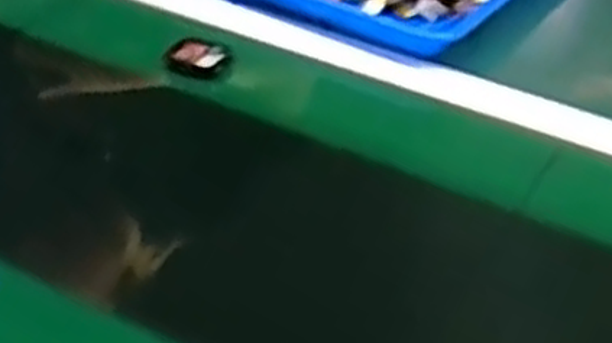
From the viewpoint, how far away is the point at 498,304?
128.2 cm

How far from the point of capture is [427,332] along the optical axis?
1321 mm

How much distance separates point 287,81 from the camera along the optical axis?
1.216 metres

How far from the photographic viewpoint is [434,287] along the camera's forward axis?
1313 mm

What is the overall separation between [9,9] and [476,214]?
2.251 ft

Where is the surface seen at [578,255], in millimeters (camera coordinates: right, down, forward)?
(343, 106, 1232)

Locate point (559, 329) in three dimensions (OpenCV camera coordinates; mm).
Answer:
(321, 200, 1242)

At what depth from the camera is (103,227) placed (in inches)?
53.34

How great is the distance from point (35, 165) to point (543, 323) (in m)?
0.692

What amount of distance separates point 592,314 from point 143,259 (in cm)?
60.7

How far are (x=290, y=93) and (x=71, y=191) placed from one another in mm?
332

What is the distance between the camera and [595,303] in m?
1.220

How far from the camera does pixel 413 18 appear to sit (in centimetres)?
78.4

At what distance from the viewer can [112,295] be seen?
1390 mm

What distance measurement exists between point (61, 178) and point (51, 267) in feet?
0.488

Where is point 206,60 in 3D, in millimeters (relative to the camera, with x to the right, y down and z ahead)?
(-72, -80, 714)

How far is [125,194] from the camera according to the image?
132.4cm
